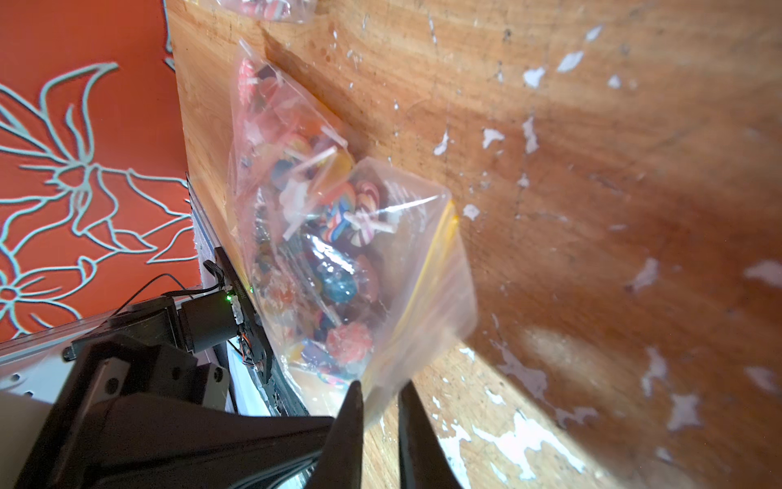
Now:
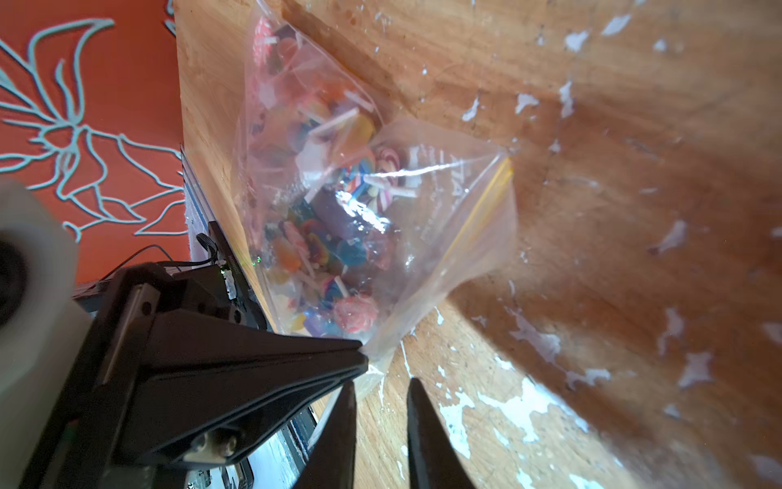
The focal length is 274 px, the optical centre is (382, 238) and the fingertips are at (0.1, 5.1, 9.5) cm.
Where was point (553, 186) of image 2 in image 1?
[525, 221]
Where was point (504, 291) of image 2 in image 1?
[488, 324]
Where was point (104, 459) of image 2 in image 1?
out of view
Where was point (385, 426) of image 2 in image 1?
[388, 454]
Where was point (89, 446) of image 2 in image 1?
out of view
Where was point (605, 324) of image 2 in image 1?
[589, 362]
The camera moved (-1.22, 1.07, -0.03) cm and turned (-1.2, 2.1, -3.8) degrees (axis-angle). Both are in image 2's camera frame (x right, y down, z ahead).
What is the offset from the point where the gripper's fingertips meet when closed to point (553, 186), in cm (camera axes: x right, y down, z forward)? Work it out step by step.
Same point in image 1: (525, 221)
Lens distortion: small
With the camera's turn undone = (525, 221) rotated by (1.2, -2.1, 3.8) degrees = (514, 225)
Shift in x = 514 − 553 = -39 px
Pixels from centre = 514 − 382 = 132 px
Depth = (focal length × move right − pixels from centre × move ahead) ÷ shift = (274 × (-1.22) − 132 × (-0.03)) ÷ (-39) = (-334.28 − (-3.96)) ÷ (-39) = -330.32 ÷ (-39) = 8.5 cm
Right of the camera = (x − centre x) × depth ÷ focal length = (553 − 382) × 8.5 ÷ 274 = 5.3 cm
Down from the camera = (y − centre y) × depth ÷ focal length = (186 − 238) × 8.5 ÷ 274 = -1.6 cm
From the fingertips = (right, down, depth) − fingertips = (5.3, -1.6, 8.5) − (0.1, 5.1, 9.5) = (5.2, -6.7, -1.0) cm
If I closed now, would that point be between the fingertips? no
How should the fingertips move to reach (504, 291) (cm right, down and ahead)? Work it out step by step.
Same point in image 1: (488, 324)
Lens distortion: small
With the camera's turn undone = (488, 324) rotated by (1.2, -2.1, 3.8) degrees = (470, 323)
Shift in x = 470 − 504 = -34 px
Pixels from centre = 470 − 382 = 88 px
Depth = (focal length × move right − pixels from centre × move ahead) ÷ shift = (274 × (-1.22) − 88 × (-0.03)) ÷ (-34) = (-334.28 − (-2.64)) ÷ (-34) = -331.64 ÷ (-34) = 9.8 cm
Right of the camera = (x − centre x) × depth ÷ focal length = (504 − 382) × 9.8 ÷ 274 = 4.4 cm
Down from the camera = (y − centre y) × depth ÷ focal length = (291 − 238) × 9.8 ÷ 274 = 1.9 cm
From the fingertips = (right, down, depth) − fingertips = (4.4, 1.9, 9.8) − (0.1, 5.1, 9.5) = (4.3, -3.2, 0.3) cm
If I closed now, would that point be between the fingertips? no
